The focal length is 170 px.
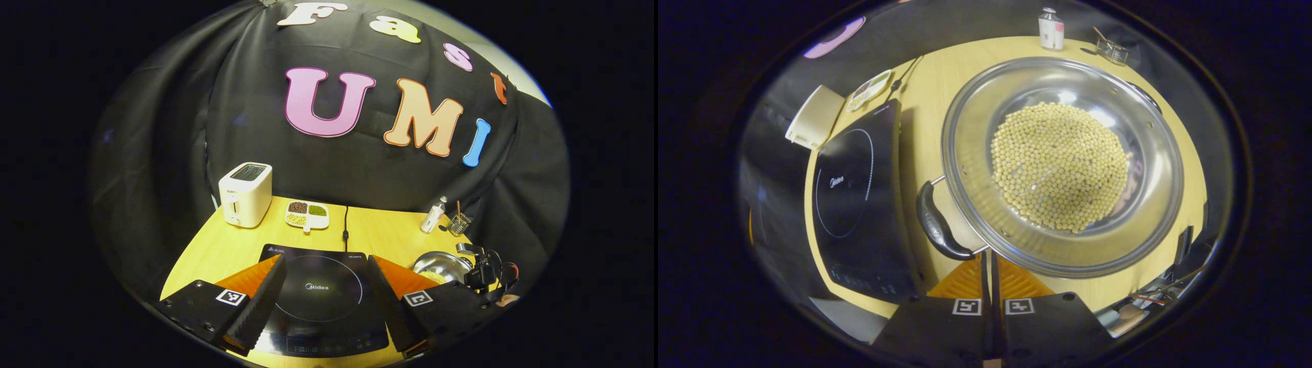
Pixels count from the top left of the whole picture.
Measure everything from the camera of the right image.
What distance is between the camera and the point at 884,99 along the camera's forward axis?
0.291 m

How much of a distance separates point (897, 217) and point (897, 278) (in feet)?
0.297

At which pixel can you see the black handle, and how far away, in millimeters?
(936, 226), 135 millimeters

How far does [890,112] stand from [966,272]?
0.860 feet

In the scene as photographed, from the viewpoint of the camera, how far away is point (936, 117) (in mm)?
244

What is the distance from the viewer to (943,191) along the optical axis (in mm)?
215

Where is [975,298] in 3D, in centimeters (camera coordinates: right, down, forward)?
(-0.6, 7.3, 7.5)

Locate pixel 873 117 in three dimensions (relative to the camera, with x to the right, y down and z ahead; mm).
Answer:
(-191, -137, 204)

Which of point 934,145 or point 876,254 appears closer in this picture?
point 876,254

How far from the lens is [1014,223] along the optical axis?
17.1cm

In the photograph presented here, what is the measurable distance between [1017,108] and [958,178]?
14.7 cm

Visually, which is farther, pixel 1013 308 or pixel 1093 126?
pixel 1093 126

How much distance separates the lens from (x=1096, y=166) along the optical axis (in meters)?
0.176

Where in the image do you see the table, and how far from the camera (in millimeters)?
[929,92], 265 millimeters

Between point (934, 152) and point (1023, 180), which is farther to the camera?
point (934, 152)

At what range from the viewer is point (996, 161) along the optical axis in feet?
0.651

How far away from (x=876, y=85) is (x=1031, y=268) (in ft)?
1.852

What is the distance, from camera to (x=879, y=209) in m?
0.168

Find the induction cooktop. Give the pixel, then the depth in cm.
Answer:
(858, 204), 17.4 cm

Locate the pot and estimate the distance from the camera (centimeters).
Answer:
(1062, 163), 18.6 centimeters

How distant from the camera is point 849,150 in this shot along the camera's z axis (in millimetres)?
198
